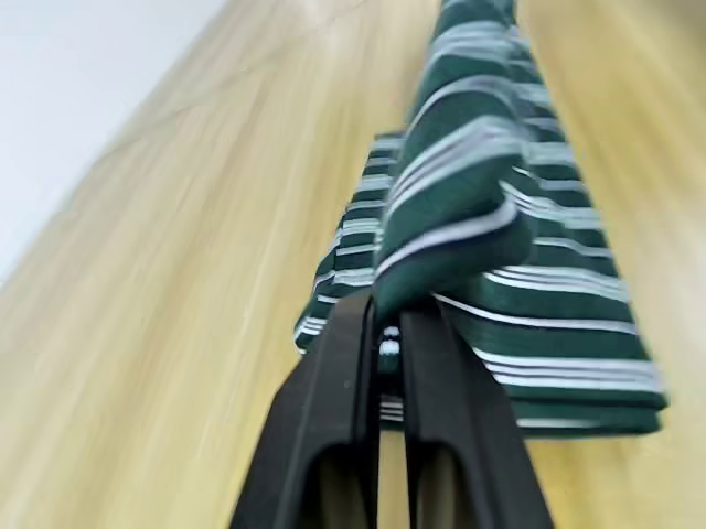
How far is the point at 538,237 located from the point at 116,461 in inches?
11.71

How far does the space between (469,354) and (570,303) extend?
9.7 cm

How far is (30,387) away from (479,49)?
46.5cm

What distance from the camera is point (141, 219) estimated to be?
417 millimetres

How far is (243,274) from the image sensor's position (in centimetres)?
26.8

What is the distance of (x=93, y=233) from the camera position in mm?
461

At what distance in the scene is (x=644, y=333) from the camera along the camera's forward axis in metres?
0.132

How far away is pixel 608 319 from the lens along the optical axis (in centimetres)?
13.5

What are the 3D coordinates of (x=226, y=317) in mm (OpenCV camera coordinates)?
(-102, 27, 251)

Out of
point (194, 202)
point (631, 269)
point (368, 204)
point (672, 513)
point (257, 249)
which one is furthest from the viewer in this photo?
point (194, 202)

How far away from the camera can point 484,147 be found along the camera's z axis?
0.095m

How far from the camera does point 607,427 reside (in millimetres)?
120

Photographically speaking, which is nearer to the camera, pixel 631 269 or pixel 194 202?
pixel 631 269

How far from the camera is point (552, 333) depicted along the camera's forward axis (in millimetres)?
134

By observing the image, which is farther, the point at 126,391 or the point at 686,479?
the point at 126,391

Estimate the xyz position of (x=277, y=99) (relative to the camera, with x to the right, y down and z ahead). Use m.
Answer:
(-0.107, -0.229, 0.421)

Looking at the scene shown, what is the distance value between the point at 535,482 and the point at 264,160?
0.368 metres

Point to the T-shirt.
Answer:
[487,209]
